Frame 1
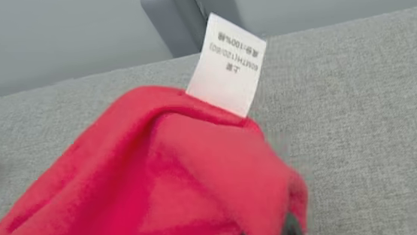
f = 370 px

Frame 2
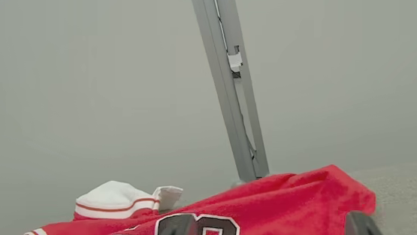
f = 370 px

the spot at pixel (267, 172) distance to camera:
74.7cm
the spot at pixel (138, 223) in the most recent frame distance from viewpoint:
38.5cm
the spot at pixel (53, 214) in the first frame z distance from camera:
15.5cm
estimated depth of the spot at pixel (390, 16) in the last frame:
60.2cm
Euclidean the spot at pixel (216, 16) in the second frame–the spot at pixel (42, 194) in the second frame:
51.4cm
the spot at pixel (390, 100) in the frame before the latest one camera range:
18.3cm
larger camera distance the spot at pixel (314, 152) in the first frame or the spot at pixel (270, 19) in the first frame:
the spot at pixel (270, 19) in the first frame
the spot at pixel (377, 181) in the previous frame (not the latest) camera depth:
15.9cm
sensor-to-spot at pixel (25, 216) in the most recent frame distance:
84.0cm
